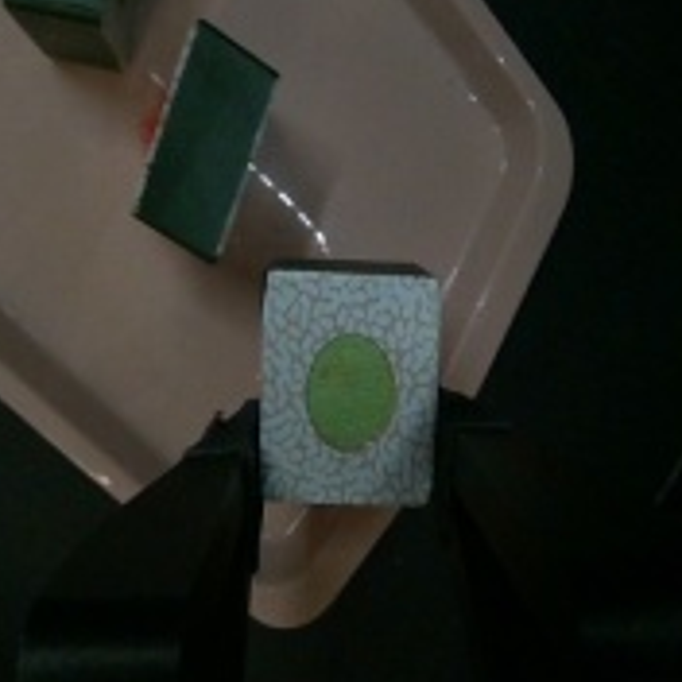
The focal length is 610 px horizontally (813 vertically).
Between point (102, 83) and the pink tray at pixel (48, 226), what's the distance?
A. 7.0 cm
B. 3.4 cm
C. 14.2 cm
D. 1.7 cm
B.
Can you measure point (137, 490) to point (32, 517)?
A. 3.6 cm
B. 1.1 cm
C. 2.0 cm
A.
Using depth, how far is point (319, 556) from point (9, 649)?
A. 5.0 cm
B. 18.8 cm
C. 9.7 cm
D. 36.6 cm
C.
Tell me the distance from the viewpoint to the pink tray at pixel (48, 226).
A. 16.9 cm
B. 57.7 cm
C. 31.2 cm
A.
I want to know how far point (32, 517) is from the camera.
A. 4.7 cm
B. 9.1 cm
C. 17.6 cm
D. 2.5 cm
C.
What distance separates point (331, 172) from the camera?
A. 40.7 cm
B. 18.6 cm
B.
